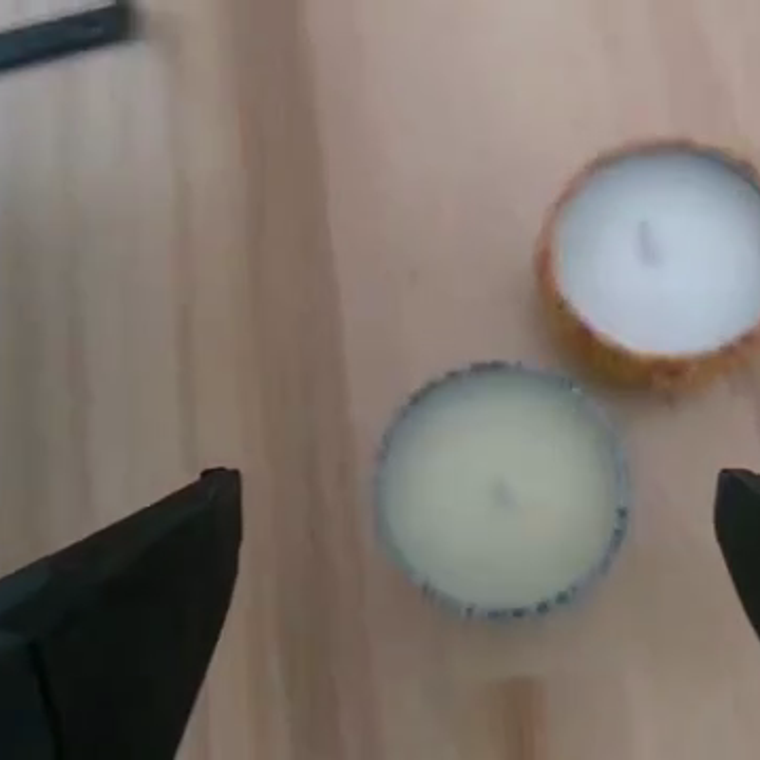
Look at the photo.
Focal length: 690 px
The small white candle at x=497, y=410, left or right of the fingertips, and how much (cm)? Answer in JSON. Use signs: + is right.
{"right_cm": 0.8}
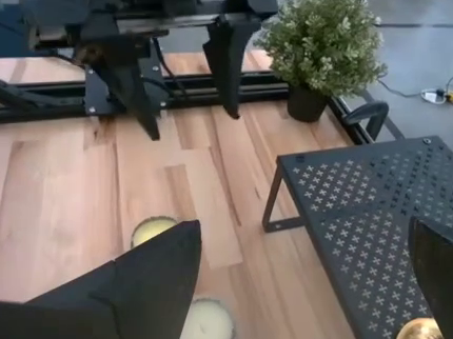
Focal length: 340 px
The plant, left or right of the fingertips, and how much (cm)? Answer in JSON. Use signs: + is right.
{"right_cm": 5.5}
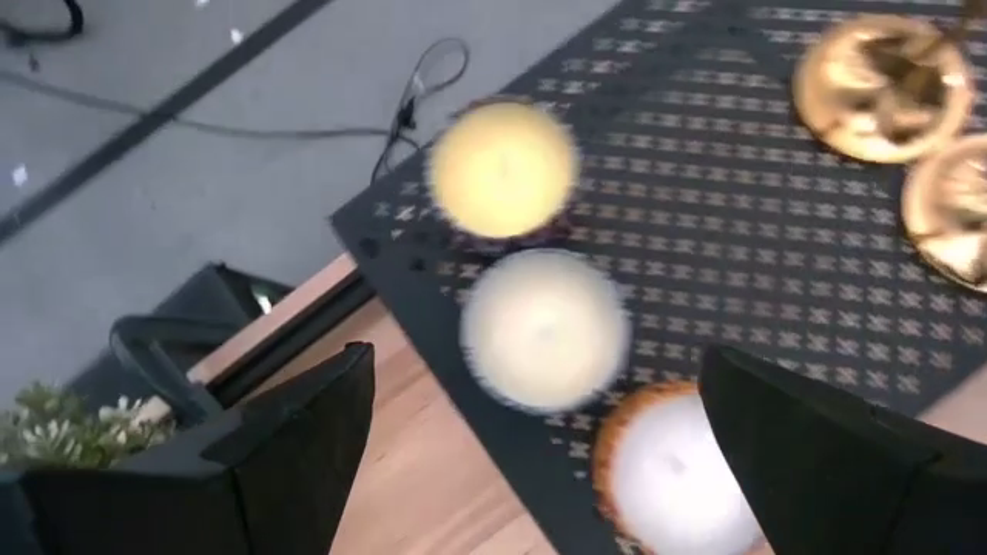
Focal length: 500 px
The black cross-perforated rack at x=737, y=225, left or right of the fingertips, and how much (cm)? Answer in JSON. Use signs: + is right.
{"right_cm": 9.3}
